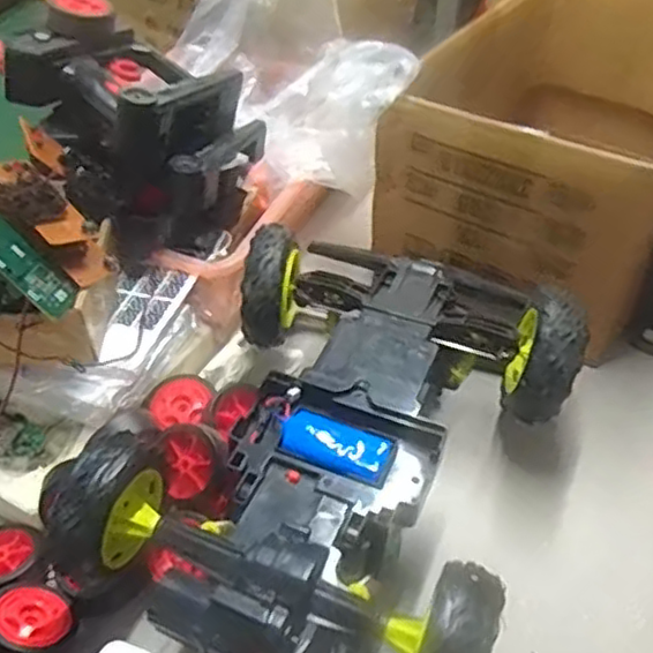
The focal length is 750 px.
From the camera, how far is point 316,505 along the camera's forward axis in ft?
1.450

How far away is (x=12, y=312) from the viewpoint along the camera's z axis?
50.1cm

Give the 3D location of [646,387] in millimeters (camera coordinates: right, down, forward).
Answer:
(261, 52, 654)

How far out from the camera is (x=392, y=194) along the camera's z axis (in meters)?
0.676

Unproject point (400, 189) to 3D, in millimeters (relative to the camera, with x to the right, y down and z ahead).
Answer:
(61, -116, 668)

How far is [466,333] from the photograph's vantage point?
57.4 cm

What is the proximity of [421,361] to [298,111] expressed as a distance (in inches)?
14.68

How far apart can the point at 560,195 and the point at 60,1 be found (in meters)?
0.438

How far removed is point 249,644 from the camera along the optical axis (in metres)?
0.379

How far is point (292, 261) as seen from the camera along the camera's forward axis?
1.944ft

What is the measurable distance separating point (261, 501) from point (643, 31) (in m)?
0.624

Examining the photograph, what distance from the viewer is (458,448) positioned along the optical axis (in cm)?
59.9

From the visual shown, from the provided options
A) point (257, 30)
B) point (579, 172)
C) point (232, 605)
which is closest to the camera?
point (232, 605)

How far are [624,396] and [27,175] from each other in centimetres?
50.1

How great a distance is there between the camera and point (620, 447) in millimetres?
602

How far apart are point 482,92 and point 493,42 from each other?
62 millimetres

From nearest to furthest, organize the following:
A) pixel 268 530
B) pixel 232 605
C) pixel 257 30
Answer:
pixel 232 605 → pixel 268 530 → pixel 257 30

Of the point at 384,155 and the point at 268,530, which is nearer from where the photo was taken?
the point at 268,530

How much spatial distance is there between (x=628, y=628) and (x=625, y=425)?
0.171 metres

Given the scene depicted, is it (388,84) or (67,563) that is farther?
(388,84)

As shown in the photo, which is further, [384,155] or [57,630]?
[384,155]

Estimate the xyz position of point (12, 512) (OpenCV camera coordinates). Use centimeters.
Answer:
(-22.8, 13.5, 51.6)

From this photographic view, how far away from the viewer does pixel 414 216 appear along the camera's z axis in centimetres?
67.8
